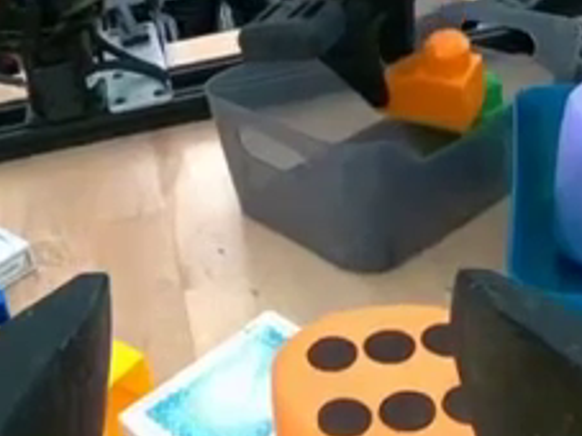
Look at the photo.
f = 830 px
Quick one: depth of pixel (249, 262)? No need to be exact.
19 in
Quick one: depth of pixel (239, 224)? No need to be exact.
20 in
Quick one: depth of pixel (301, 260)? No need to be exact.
18 in
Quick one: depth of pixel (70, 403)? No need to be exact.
3 in
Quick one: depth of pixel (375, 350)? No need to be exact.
11 in
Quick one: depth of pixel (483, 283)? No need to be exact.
4 in
